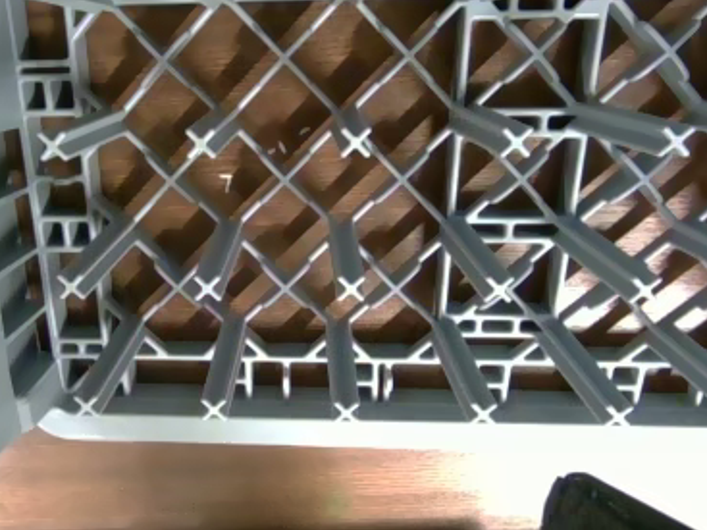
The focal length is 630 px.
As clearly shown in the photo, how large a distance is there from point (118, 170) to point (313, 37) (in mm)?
115

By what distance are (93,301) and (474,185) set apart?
0.20m

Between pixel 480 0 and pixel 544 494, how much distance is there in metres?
0.28

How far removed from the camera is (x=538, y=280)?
33.0 centimetres

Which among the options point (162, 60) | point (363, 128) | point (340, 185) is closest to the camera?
point (363, 128)

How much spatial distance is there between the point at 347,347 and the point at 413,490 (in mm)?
137

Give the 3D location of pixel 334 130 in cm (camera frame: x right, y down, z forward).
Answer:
(-0.9, -5.6, 26.1)

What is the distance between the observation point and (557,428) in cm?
33.8

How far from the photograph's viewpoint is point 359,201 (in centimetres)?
31.8

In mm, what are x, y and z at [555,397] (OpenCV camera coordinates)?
(106, 71, 352)

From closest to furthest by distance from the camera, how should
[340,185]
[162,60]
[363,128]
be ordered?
[363,128] → [162,60] → [340,185]

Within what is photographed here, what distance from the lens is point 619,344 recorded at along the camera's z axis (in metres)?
0.35

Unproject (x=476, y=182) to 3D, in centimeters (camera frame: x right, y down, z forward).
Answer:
(5.8, -4.0, 31.4)

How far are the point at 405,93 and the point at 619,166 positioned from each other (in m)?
0.10

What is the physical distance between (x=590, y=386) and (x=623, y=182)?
9.6cm

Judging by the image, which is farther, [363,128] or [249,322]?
[249,322]

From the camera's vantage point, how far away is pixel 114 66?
0.28 meters

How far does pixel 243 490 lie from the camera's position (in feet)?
1.23

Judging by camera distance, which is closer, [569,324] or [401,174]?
[401,174]

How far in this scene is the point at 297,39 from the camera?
0.895ft

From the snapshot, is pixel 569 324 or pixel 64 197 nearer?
pixel 64 197

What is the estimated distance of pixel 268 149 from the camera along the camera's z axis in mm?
306

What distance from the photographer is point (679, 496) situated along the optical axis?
394 millimetres
